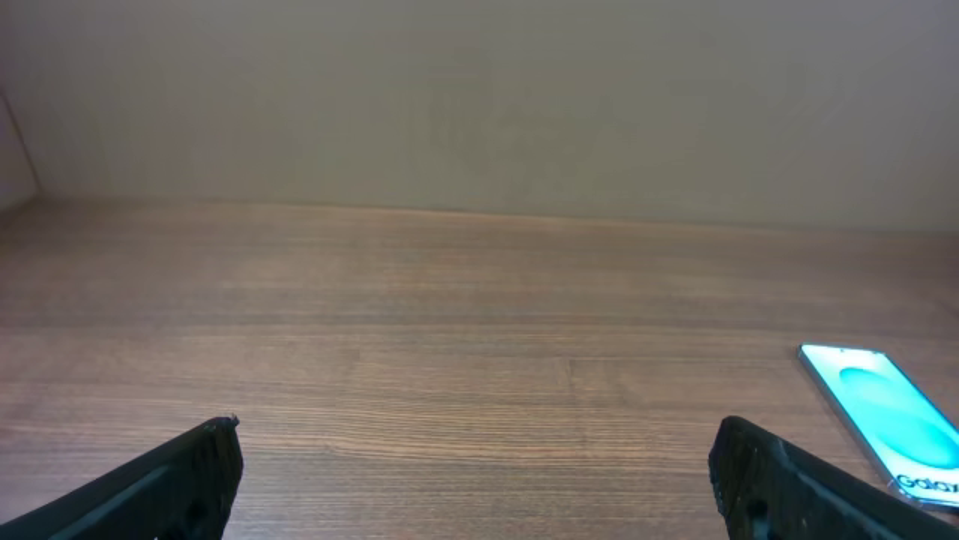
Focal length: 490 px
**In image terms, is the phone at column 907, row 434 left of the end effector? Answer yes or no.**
no

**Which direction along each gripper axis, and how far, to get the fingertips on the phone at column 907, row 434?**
29.0 cm right, 17.0 cm down, 17.4 cm forward

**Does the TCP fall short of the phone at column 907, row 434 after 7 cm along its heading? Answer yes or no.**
yes

